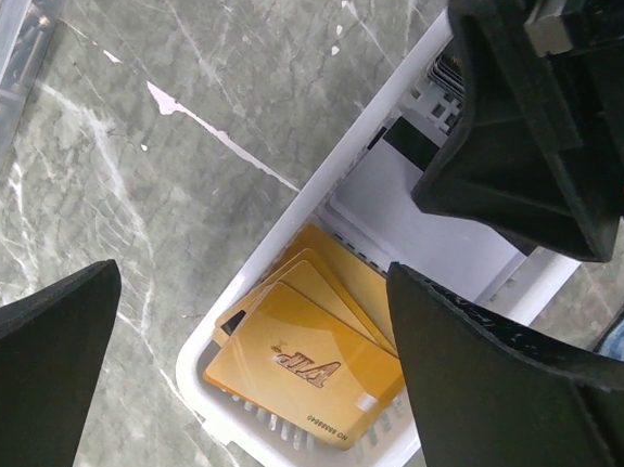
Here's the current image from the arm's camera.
To fit around the yellow-gold card at pixel x=295, y=361, the fingers should spread 0.053 metres.
The depth of the yellow-gold card at pixel x=295, y=361 is 0.211 metres.
